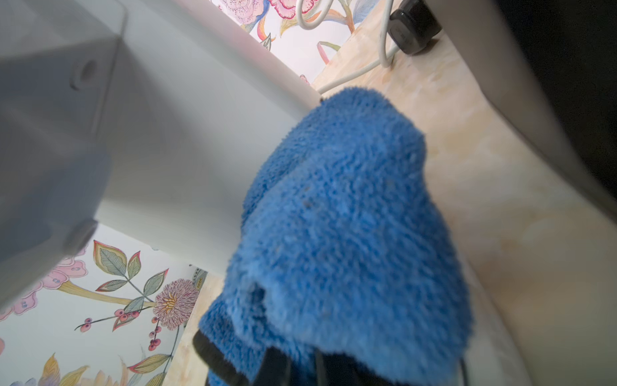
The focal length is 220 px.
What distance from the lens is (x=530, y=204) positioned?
0.09m

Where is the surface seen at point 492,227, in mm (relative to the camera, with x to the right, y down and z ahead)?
(80, 14, 100)

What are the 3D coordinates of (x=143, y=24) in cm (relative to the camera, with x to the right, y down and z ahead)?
(-5.6, -5.4, 7.3)

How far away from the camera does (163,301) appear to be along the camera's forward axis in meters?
0.47

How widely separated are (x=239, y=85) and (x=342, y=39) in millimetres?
478

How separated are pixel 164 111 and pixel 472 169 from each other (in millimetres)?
150

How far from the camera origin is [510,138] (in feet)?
0.37

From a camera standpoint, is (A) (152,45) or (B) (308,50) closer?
(A) (152,45)

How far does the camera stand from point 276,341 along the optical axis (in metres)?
0.07

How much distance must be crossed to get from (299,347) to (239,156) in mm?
73

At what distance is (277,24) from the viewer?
1.531 ft

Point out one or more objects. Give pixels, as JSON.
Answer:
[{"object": "cloth", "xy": [334, 236]}]

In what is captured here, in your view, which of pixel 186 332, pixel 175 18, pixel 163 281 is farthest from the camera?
pixel 163 281

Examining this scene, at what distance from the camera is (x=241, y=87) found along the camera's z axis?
0.09 meters

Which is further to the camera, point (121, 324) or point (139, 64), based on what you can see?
point (121, 324)

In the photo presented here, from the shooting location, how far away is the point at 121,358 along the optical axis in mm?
408

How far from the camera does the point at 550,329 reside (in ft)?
0.25
